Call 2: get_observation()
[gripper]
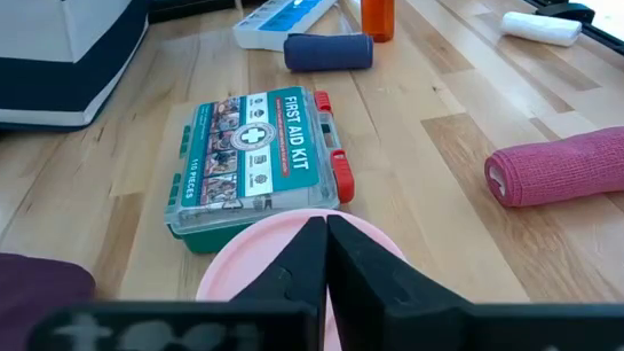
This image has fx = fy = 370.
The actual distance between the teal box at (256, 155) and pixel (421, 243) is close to 14.1 centimetres.
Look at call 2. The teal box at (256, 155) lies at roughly 29.2 centimetres from the camera.
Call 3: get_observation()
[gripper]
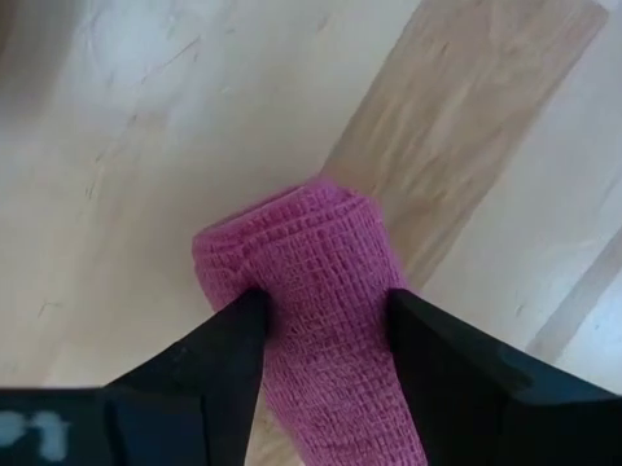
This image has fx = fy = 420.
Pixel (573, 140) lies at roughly 11.4 centimetres from the camera.
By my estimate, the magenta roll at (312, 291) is 10.2 centimetres from the camera.
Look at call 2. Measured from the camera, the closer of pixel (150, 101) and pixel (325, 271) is pixel (325, 271).
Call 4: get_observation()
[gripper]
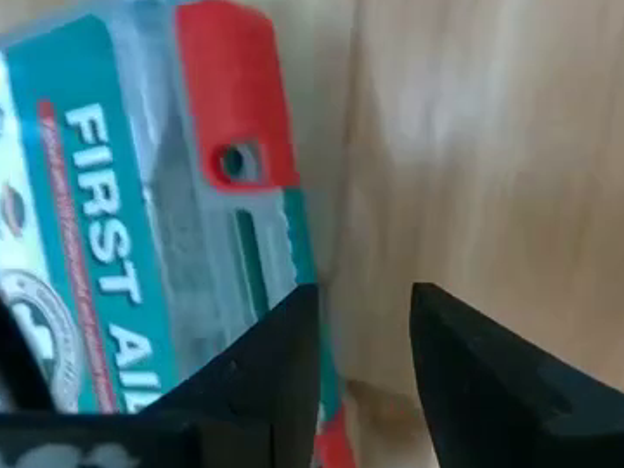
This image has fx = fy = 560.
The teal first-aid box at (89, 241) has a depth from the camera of 12.7 centimetres.
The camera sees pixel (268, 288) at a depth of 11.5 centimetres.
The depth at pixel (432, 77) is 13.3 centimetres.
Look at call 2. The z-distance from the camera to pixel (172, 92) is 48.1 centimetres.
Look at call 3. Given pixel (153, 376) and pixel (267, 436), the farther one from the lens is pixel (267, 436).
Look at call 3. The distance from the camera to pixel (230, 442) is 7.1 centimetres.
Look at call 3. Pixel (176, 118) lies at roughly 10.5 centimetres from the camera.
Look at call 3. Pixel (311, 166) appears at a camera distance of 11.2 centimetres.
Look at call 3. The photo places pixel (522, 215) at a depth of 12.1 centimetres.
